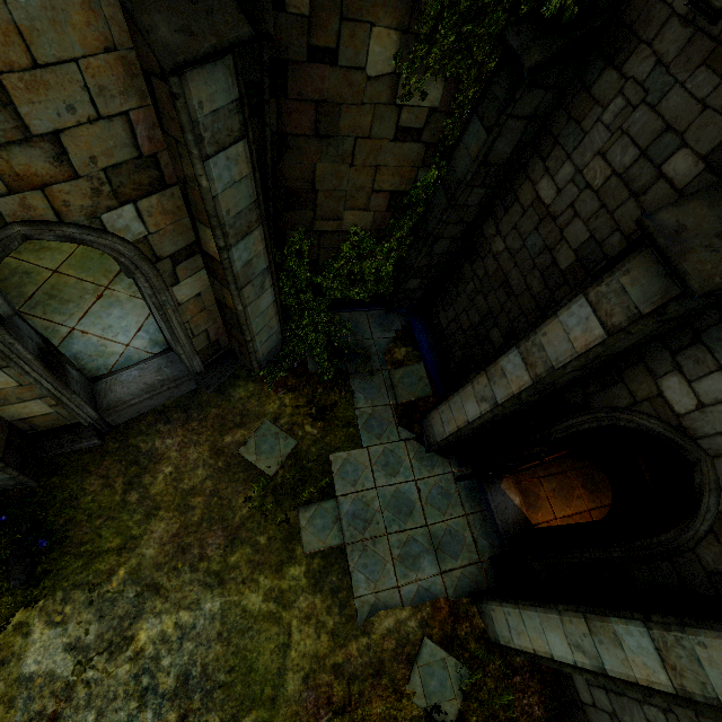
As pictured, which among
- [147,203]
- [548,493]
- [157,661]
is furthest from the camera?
[548,493]

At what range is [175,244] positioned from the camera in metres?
4.83

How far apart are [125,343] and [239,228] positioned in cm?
425

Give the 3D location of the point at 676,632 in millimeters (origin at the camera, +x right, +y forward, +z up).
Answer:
(2912, 3334, -2506)

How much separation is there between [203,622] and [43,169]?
619 centimetres

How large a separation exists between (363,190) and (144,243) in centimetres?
370

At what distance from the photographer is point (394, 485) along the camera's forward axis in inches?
272

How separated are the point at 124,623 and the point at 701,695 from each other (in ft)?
22.4

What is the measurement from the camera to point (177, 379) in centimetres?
689

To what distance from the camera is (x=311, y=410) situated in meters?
7.22

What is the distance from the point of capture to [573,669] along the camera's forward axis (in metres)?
4.34

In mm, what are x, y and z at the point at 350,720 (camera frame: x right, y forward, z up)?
(-151, 5098, -5074)

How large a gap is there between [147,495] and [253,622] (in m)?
2.74

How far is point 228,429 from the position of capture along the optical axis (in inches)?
277

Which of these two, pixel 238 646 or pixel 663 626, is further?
pixel 238 646

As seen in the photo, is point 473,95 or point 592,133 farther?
point 473,95

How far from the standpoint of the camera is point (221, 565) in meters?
5.95

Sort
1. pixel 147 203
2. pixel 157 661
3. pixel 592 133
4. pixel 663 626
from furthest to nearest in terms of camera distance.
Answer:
1. pixel 157 661
2. pixel 592 133
3. pixel 147 203
4. pixel 663 626

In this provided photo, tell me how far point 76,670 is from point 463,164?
30.4 feet

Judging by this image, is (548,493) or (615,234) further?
(548,493)

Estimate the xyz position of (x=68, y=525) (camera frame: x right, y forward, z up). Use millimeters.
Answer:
(-4628, 5707, -2595)

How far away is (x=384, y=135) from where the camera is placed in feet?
18.7

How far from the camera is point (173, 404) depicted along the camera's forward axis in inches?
283
